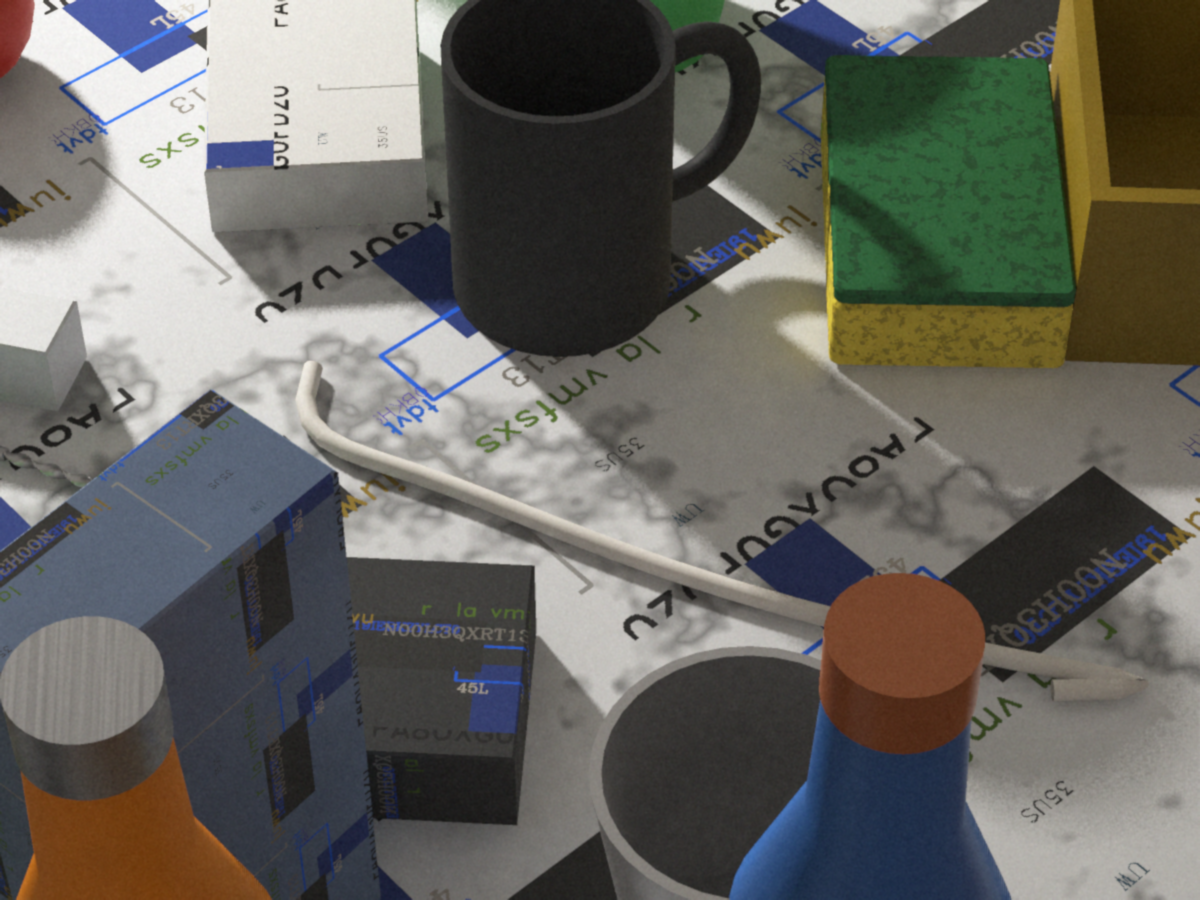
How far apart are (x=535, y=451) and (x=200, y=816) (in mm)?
236

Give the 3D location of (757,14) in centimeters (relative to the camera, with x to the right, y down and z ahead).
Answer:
(5.5, -15.3, 103.6)

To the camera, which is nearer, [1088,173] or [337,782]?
[337,782]

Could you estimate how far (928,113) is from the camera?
3.111ft

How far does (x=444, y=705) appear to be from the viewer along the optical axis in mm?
789

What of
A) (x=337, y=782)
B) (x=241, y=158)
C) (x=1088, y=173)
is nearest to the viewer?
(x=337, y=782)

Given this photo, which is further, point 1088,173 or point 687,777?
point 1088,173

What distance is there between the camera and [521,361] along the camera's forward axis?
0.92 metres

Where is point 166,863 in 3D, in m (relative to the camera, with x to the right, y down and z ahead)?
(-0.083, 0.080, 0.566)

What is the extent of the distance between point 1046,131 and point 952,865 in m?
0.41

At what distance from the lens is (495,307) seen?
914 mm

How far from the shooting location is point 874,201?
0.92m

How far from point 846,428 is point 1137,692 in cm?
12.8

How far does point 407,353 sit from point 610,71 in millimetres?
108

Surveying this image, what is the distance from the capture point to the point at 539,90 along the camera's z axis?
3.042 ft

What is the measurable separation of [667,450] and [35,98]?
0.884ft

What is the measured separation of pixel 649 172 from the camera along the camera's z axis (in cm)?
88.2

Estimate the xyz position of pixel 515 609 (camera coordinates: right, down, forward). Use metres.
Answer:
(-0.023, 0.044, 0.812)

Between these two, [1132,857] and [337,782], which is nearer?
[337,782]

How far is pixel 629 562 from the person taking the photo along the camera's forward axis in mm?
858

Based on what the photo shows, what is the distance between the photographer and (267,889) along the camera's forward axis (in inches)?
28.71

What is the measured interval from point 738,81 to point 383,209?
12.5cm

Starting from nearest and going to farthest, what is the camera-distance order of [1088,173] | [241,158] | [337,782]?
[337,782] → [1088,173] → [241,158]
